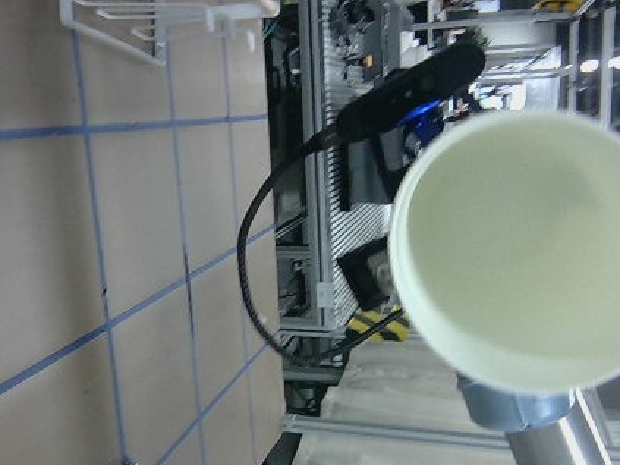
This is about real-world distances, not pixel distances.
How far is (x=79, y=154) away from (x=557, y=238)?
0.60 meters

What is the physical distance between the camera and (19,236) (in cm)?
65.6

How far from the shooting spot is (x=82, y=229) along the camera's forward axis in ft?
2.52

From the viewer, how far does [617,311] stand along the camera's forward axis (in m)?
0.28

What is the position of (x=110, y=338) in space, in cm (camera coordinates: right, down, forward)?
(-25.0, 13.2, 82.8)

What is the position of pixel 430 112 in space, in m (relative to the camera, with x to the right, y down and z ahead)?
(0.068, -0.068, 0.397)

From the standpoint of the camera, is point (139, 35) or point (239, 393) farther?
point (239, 393)

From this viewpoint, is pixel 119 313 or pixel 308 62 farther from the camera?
pixel 308 62

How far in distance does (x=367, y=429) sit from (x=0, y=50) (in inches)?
48.26

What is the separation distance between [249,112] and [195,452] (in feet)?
2.13

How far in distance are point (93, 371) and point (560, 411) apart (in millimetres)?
533

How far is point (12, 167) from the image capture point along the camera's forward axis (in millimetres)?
646

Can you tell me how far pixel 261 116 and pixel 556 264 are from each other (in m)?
1.16

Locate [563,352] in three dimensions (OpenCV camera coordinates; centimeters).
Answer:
(10.3, 4.9, 28.3)

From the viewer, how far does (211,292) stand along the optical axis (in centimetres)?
116.2

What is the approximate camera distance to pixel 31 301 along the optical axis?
675 mm

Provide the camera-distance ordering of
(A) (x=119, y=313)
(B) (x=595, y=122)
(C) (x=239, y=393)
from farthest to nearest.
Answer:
(C) (x=239, y=393) > (A) (x=119, y=313) > (B) (x=595, y=122)

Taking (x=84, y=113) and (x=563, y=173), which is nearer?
(x=563, y=173)

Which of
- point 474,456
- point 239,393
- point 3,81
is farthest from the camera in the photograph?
point 474,456

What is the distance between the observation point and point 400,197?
0.901 feet

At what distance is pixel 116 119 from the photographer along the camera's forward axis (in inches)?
33.14

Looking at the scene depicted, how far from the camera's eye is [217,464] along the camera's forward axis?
47.17 inches

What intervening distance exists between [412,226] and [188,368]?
84.0 cm
